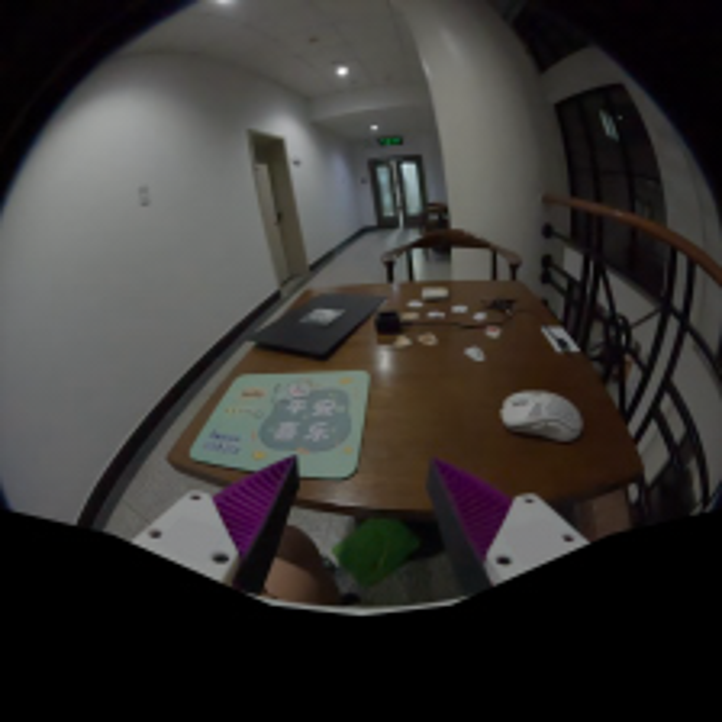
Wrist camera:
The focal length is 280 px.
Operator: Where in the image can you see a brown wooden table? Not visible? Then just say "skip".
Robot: column 420, row 381
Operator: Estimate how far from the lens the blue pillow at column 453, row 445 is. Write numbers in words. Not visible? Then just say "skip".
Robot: skip
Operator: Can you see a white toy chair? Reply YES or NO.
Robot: NO.
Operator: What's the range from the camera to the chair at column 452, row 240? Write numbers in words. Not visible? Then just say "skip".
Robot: One hundred thirty-five centimetres.
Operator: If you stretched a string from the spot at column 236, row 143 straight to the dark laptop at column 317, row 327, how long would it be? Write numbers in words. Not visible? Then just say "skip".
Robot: Two hundred sixty-three centimetres.
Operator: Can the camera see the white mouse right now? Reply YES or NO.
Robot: YES.
